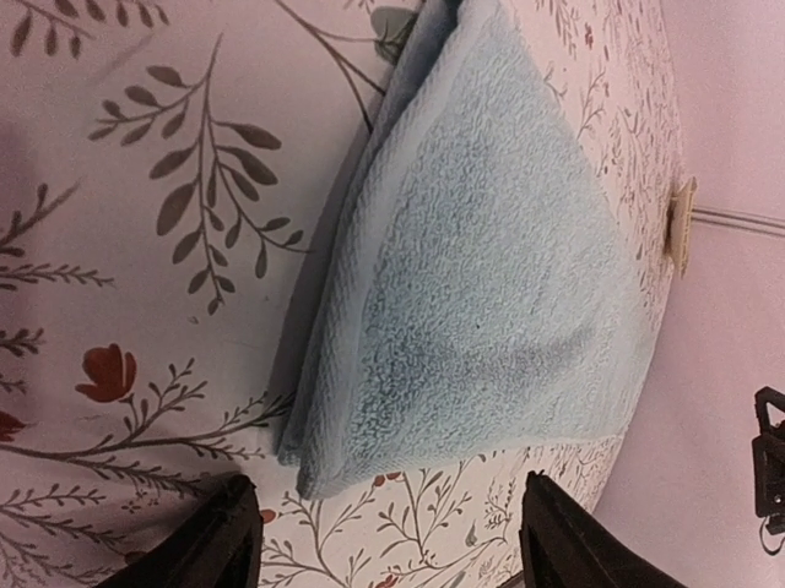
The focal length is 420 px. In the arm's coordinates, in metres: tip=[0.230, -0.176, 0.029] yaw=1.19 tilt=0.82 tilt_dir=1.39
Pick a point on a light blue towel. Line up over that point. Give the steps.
Light blue towel: at (481, 327)
Going straight down, the gripper lands at: (343, 467)
Offset right in the picture ~ 0.069 m
Offset up in the picture ~ 0.020 m
Picture right, in the arm's axes = (cos(yaw), sin(yaw)) = (cos(1.19), sin(1.19)) = (0.372, 0.928)
Picture up, in the arm's axes = (-sin(yaw), cos(yaw)) = (-0.928, 0.372)
Move = offset right * picture right + offset up * picture up = 0.069 * (0.372, 0.928) + 0.020 * (-0.928, 0.372) = (0.007, 0.071) m
New position = tip + move = (0.230, -0.176) + (0.007, 0.071) = (0.237, -0.105) m
Distance to move = sqrt(0.007**2 + 0.071**2) = 0.071 m
Lined up to begin with (within 0.02 m)? 0.071 >= 0.02, so no
